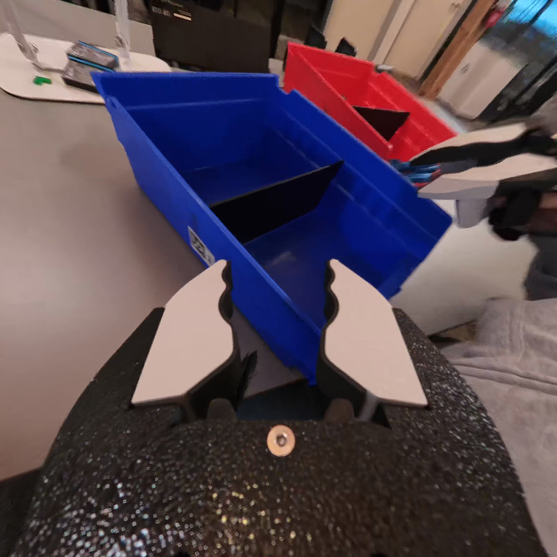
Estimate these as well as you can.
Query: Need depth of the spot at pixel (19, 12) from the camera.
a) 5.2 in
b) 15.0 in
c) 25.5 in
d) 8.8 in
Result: b
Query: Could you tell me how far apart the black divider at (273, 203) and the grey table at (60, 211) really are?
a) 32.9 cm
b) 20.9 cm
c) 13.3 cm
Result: b
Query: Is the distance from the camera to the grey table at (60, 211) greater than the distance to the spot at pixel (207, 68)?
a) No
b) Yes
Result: a
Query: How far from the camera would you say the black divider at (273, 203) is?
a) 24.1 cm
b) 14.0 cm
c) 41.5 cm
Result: a
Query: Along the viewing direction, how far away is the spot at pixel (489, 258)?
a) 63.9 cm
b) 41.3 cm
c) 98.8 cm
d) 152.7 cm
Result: b
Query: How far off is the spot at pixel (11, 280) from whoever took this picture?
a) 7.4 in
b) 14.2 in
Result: a
